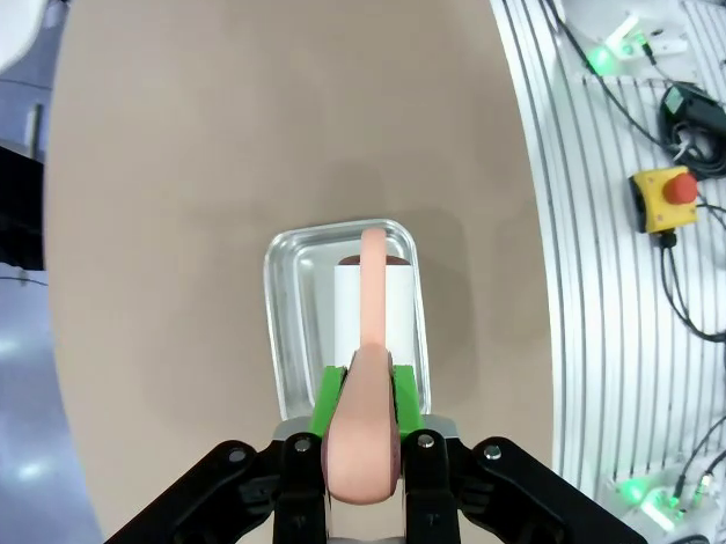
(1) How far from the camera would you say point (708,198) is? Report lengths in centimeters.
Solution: About 46.8 centimeters.
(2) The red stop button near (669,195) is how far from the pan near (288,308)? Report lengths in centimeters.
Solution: About 46.1 centimeters.
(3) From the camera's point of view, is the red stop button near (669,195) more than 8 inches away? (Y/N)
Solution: Y.
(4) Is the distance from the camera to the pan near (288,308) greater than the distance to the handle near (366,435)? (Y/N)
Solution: Y.
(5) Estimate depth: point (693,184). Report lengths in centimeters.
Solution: About 38.3 centimeters.
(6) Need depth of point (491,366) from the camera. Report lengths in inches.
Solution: About 14.7 inches.
